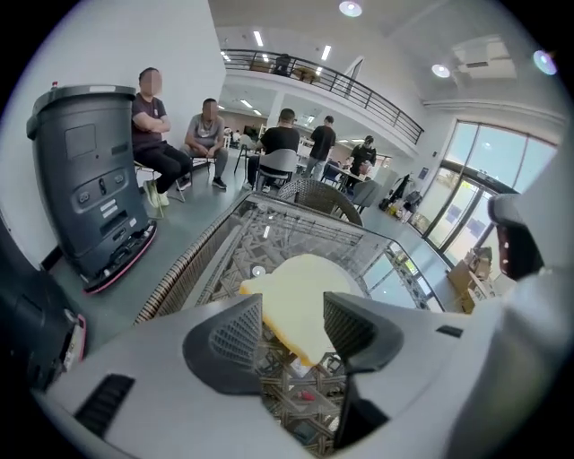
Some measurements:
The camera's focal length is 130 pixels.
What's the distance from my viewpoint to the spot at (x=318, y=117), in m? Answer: Around 4.38 m.
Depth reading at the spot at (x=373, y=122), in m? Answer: Around 3.28 m.
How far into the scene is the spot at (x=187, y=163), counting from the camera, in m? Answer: Around 0.97 m.
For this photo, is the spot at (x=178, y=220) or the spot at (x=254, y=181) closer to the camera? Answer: The spot at (x=178, y=220).
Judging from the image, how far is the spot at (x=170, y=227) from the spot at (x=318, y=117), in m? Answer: Around 5.96 m.
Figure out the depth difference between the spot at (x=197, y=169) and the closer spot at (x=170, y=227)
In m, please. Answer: Around 1.25 m.
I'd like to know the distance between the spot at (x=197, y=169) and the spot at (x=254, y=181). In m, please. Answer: Around 1.36 m.
